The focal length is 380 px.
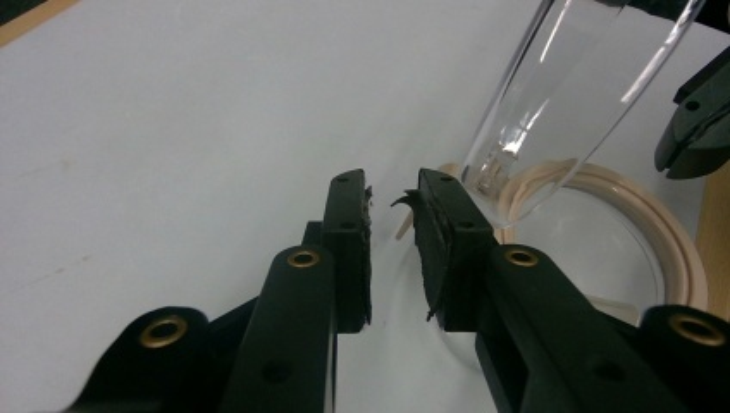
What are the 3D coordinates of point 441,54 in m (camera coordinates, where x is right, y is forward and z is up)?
(0.065, 0.316, 0.130)

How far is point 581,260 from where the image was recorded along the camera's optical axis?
236 millimetres

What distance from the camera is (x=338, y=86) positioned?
0.289 m

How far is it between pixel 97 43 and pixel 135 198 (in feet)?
0.499

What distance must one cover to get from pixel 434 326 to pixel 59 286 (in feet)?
0.686

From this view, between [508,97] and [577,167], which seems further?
[508,97]

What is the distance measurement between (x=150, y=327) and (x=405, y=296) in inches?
6.71

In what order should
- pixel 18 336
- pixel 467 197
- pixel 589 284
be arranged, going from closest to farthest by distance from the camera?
pixel 467 197 → pixel 18 336 → pixel 589 284

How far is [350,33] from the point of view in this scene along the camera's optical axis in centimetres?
32.0

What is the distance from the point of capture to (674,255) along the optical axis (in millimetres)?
132

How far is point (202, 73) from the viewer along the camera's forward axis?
28.5 centimetres

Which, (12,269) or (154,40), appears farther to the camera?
(154,40)

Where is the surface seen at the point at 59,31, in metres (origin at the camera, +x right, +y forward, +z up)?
(-0.242, 0.294, 0.139)

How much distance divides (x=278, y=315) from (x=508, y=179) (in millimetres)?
111

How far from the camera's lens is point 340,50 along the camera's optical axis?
30.9cm

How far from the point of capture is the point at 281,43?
12.08 inches

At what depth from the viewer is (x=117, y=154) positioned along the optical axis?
24.6 centimetres
